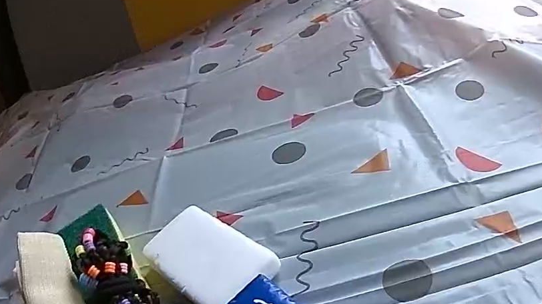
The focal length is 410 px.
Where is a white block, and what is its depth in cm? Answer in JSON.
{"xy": [211, 258], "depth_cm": 26.4}
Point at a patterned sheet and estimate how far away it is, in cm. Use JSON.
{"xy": [458, 168], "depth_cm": 29.7}
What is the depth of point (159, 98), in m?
0.526
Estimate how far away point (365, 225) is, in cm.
28.0
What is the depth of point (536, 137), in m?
0.301
